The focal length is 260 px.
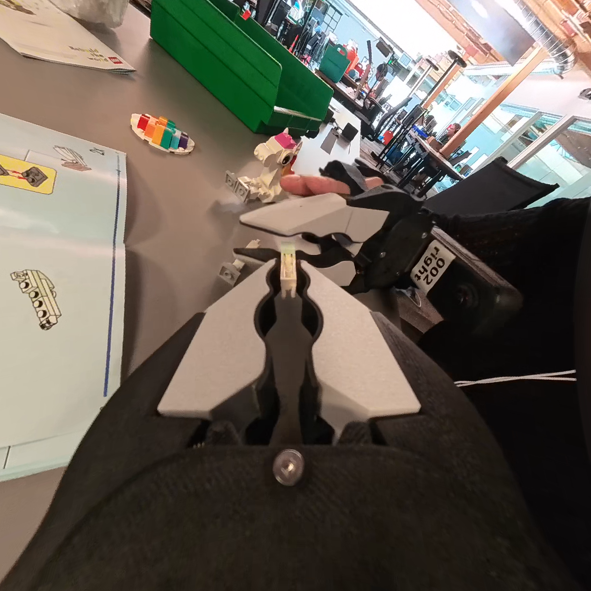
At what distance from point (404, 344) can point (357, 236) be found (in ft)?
0.382

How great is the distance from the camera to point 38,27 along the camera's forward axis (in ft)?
0.912

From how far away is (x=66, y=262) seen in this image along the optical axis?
13.4 cm

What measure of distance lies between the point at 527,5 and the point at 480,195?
17.868 ft

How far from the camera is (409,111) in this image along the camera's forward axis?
471.1 centimetres

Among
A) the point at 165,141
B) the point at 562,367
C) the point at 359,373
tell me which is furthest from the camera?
the point at 165,141

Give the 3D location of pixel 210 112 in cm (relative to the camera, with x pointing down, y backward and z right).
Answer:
(-28.3, -39.4, -13.2)

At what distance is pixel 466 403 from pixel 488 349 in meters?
0.241

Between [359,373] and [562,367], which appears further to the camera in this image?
[562,367]

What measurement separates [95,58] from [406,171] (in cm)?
550.8

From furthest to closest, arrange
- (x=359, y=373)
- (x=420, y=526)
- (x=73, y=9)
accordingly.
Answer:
(x=73, y=9)
(x=359, y=373)
(x=420, y=526)

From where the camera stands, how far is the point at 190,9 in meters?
0.386

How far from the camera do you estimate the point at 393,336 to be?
8.6 centimetres

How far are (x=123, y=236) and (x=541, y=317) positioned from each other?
360mm

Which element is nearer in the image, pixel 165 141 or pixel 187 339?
pixel 187 339

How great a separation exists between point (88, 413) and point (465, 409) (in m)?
0.147

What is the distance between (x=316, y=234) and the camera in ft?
0.540

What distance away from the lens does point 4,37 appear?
0.781 feet

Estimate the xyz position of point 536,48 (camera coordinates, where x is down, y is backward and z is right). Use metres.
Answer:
(-4.073, -4.253, 3.944)

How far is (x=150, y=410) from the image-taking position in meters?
0.064

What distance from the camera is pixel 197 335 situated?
8.5 cm

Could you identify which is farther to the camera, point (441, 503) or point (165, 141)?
point (165, 141)

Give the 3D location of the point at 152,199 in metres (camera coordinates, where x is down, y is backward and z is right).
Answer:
(-0.084, -0.222, -0.124)
